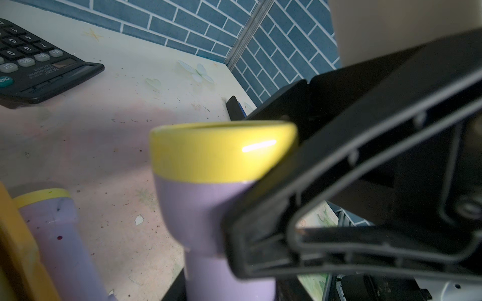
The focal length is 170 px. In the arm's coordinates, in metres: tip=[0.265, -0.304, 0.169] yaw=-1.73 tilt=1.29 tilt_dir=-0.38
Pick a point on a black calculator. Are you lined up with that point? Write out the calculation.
Black calculator: pixel (41, 71)
Spot straight below the gripper: (152, 292)
Error right in the picture: about -0.211 m
Error up in the picture: about 0.197 m
Picture right, in the arm's axes = (cos(yaw), sin(yaw)) = (cos(-1.73), sin(-1.73)) = (-0.159, -0.987)
Picture up, in the arm's axes = (-sin(yaw), cos(yaw)) = (0.987, -0.159)
Move = error right * picture right + error up * picture up = -0.211 * (-0.159, -0.987) + 0.197 * (0.987, -0.159) = (0.228, 0.177) m
Goal = tip + move = (0.265, -0.304) + (0.228, 0.177) = (0.493, -0.127) m
Distance to move = sqrt(0.228^2 + 0.177^2) = 0.289 m
Lined up (within 0.02 m)? 0.289 >= 0.02, so no
